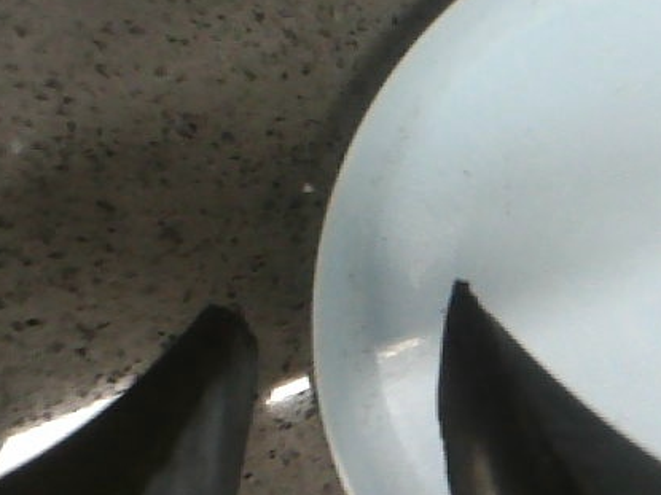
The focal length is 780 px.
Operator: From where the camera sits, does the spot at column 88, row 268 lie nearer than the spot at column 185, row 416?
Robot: No
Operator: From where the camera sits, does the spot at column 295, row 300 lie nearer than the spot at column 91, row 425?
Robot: No
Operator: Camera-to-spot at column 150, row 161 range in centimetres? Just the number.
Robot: 17.4
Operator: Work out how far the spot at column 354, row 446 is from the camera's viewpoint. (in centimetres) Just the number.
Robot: 16.8
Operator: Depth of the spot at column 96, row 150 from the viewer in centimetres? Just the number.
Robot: 17.2
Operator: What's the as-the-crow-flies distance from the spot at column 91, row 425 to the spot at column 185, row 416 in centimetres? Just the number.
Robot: 1.0
